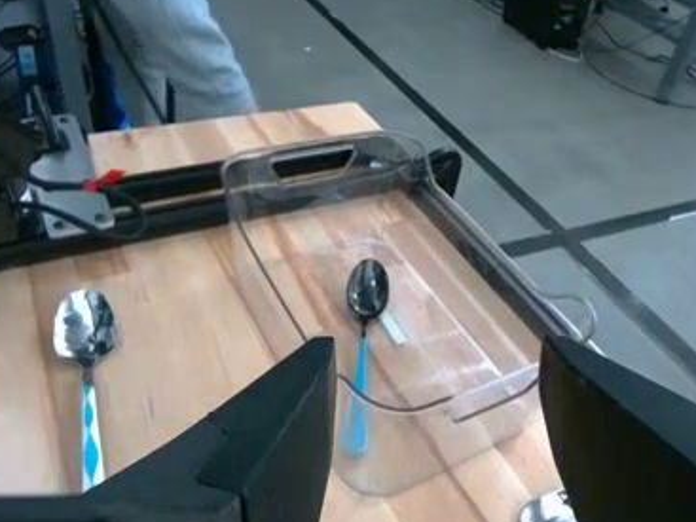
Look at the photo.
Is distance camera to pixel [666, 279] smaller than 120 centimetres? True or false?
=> False
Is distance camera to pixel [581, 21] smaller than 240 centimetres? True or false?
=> False
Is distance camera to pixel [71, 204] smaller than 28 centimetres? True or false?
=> False
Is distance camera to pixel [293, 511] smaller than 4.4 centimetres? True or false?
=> False
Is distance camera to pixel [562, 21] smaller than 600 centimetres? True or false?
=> True
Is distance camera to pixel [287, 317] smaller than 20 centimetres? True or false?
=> False
